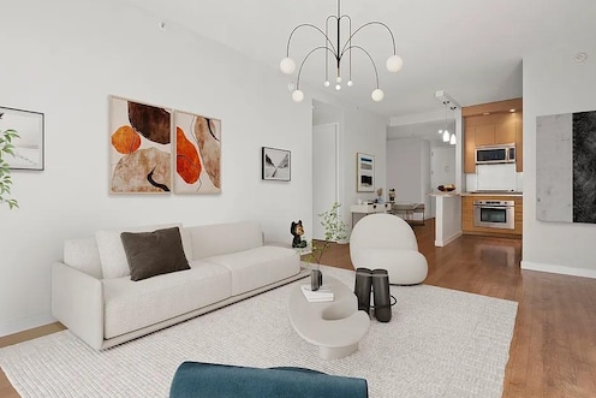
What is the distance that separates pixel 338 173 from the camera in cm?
646

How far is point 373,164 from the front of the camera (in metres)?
7.39

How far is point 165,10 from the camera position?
3310 mm

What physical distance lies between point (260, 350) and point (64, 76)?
2.77m

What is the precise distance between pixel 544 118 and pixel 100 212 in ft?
17.6

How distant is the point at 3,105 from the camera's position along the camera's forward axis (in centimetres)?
246

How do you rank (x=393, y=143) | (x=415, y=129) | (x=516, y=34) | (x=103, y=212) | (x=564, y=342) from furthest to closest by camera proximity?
(x=393, y=143) → (x=415, y=129) → (x=516, y=34) → (x=103, y=212) → (x=564, y=342)

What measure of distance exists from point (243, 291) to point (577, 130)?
4459 mm

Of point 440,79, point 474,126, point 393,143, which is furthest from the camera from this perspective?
point 393,143

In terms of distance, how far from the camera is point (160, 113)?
3.46 m

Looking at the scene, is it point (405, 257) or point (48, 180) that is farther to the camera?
point (405, 257)

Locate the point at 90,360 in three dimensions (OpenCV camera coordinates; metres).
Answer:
(-1.34, 1.03, 2.14)

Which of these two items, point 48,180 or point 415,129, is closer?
point 48,180

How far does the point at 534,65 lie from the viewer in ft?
14.0

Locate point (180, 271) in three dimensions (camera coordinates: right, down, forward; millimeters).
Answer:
(-1031, 630, 2893)

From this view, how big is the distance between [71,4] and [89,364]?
2.91 meters

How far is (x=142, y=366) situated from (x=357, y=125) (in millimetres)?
5956

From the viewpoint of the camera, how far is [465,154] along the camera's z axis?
7345 millimetres

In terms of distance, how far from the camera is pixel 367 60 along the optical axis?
455cm

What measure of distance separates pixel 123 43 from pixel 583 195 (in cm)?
553

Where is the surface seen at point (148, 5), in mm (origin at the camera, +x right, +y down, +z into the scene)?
(-1516, -1968, 3228)

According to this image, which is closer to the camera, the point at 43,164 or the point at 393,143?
the point at 43,164

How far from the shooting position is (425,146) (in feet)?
34.2
